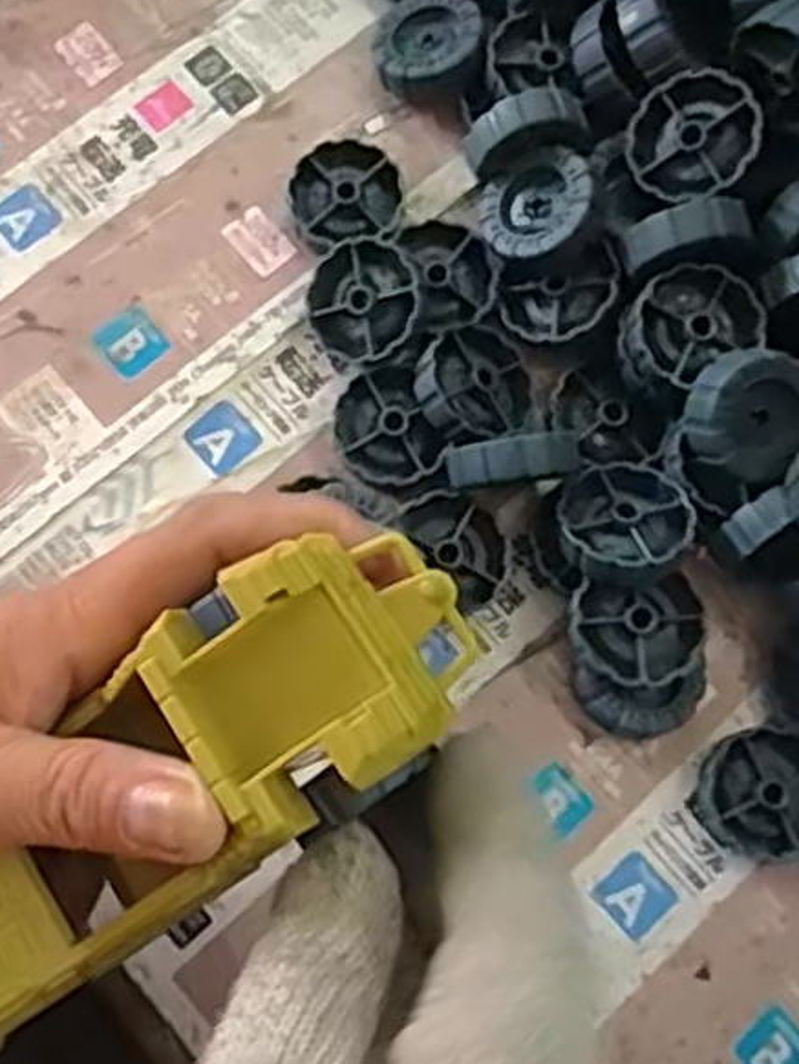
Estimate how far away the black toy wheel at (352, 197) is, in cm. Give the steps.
Opposite edges: (321, 142), (320, 256)
Actual span: about 3.8 cm
Span in the image = sqrt((321 - 320)^2 + (256 - 142)^2) = 114 px
Focal length: about 1140 px
Depth = focal length * actual span / span in the image = 1140 * 3.8 / 114 = 38.0 cm
